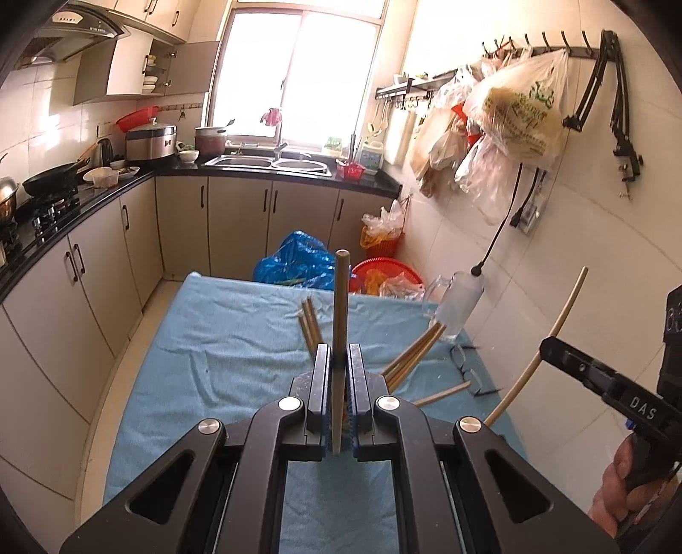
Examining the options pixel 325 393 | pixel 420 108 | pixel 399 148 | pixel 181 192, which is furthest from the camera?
pixel 399 148

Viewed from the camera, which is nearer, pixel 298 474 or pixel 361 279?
pixel 298 474

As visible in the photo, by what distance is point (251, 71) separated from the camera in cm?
134.0

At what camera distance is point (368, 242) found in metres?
1.296

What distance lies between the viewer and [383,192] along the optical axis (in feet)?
4.597

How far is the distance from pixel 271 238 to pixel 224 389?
3.982ft

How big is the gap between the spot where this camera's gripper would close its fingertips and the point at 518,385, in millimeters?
144

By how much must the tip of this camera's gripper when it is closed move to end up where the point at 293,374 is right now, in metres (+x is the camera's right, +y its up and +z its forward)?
(-0.078, -0.119, 0.292)

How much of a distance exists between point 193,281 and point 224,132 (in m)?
1.358

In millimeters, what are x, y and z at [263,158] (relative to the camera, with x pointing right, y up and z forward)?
(-495, 825, 1529)

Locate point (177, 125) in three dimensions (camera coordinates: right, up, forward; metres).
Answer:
(-1.161, 1.146, 1.363)

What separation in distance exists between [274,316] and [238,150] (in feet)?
5.180

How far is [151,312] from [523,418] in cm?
179.5

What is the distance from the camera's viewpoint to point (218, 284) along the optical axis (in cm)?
56.5

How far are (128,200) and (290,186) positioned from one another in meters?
0.869

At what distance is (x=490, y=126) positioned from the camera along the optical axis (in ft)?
1.503

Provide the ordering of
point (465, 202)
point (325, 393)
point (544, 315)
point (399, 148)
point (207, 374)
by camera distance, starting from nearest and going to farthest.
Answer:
point (325, 393) → point (207, 374) → point (544, 315) → point (465, 202) → point (399, 148)

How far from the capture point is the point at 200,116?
1386 millimetres

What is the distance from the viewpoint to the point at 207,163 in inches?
50.61

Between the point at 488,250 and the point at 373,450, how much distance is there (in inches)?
31.66

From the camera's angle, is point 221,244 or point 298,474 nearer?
point 298,474

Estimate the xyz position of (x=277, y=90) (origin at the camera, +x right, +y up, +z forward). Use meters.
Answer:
(-0.440, 1.390, 1.464)

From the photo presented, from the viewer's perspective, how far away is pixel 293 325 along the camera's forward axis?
0.518m

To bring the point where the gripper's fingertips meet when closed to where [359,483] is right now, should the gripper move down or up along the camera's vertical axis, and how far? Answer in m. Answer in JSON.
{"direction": "down", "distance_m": 0.242}

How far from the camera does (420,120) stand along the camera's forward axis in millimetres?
1124

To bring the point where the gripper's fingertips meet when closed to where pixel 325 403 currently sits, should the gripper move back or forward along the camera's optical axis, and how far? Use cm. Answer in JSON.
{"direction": "back", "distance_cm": 4.8}
